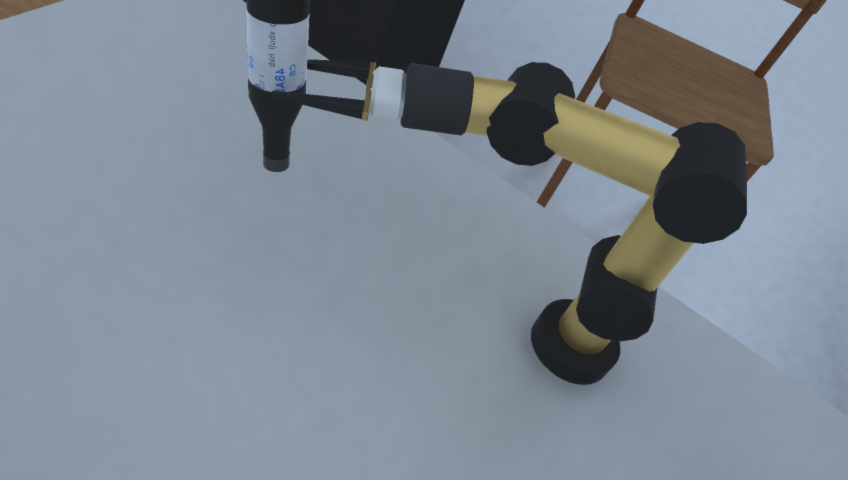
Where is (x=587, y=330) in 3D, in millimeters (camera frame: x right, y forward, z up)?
(182, 799, -101)

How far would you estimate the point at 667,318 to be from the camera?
0.96m

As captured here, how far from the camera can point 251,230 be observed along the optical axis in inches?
33.07

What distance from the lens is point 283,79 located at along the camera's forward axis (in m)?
0.72

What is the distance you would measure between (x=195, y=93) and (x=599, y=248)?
22.47 inches

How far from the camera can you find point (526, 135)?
744 mm

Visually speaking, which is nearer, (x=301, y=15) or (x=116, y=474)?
(x=116, y=474)

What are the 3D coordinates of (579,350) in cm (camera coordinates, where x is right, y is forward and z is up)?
(17.9, 82.3, -12.7)

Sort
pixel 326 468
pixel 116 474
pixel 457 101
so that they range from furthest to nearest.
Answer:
pixel 457 101 → pixel 326 468 → pixel 116 474

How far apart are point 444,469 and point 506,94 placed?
0.39m

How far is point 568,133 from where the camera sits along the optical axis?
71.7 cm

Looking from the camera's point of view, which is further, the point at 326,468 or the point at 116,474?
the point at 326,468

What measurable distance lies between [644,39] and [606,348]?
4.096 ft

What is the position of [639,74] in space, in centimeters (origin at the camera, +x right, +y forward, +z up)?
(51.6, 171.4, 39.6)

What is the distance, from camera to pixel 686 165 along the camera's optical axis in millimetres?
633

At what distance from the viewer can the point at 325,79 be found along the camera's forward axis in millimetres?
1075

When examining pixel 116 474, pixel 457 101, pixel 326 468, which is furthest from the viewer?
pixel 457 101

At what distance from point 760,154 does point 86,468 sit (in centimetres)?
152.6

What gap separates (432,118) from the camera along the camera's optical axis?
741 millimetres

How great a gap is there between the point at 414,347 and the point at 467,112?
265 millimetres

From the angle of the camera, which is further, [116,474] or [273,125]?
[273,125]

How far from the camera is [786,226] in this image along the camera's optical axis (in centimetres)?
233.0

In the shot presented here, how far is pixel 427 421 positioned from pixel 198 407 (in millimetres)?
229
